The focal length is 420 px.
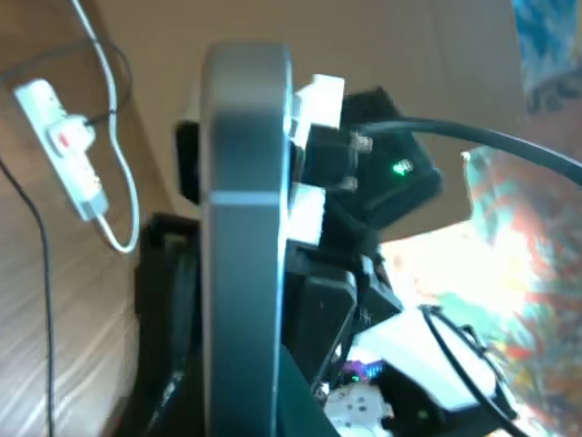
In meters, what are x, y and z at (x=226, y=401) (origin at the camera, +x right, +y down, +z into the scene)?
(-0.010, 0.027, 0.061)

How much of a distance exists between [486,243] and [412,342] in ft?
7.722

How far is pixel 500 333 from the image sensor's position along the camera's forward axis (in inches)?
104.10

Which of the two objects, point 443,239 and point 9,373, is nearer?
point 9,373

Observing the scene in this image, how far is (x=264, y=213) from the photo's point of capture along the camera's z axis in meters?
0.053

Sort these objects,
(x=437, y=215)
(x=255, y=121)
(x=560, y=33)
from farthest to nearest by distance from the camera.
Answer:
(x=560, y=33), (x=437, y=215), (x=255, y=121)

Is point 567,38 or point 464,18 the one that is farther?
point 567,38

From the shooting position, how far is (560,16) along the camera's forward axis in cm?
211.8

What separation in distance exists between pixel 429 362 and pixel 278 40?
68.3 centimetres

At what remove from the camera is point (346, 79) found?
0.855 m

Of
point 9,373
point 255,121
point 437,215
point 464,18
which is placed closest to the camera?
point 255,121

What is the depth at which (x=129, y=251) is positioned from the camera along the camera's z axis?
70.8cm

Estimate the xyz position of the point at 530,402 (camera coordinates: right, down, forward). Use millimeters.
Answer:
(1482, 1146, 2768)

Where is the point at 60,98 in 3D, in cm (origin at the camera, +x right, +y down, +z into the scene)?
(-35.7, -18.6, 61.3)

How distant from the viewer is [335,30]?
0.826 m

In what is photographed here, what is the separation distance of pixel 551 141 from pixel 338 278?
255.1cm

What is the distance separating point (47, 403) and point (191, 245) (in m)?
0.405

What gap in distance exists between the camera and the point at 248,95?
0.164 ft

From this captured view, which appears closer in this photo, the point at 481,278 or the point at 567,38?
the point at 567,38

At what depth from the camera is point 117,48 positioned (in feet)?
2.822

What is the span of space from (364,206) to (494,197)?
7.907ft

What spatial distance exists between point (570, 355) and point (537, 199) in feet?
3.270

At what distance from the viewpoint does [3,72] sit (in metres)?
0.500
